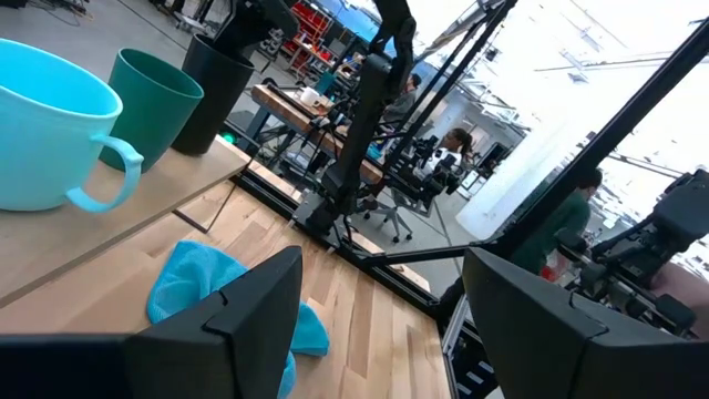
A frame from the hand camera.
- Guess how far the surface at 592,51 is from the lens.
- 14.6 ft
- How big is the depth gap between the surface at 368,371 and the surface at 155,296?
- 0.5 ft
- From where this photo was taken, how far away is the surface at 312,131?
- 6.0 ft
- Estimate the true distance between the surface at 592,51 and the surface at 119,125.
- 18.1 ft
